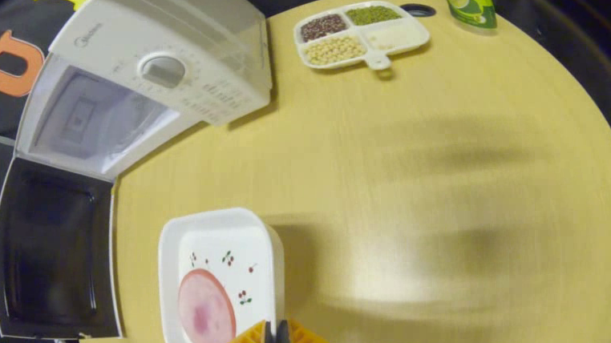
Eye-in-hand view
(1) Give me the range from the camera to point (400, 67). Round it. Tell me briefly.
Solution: The depth of point (400, 67) is 0.24 m.
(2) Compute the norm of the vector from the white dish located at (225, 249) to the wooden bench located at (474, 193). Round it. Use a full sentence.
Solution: The distance separating the white dish located at (225, 249) and the wooden bench located at (474, 193) is roughly 0.21 m.
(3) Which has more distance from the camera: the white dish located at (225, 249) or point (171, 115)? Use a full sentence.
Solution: Of point (171, 115) and the white dish located at (225, 249), the more distant from the viewpoint is point (171, 115).
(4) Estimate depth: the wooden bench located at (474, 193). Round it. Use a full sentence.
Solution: Relative to the camera, the wooden bench located at (474, 193) sits at a depth of 0.17 m.
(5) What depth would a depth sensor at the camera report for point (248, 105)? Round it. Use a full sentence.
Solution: From where the picture was taken, point (248, 105) is about 0.27 m away.
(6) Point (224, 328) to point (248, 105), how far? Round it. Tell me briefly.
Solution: The straight-line distance between point (224, 328) and point (248, 105) is 0.25 m.
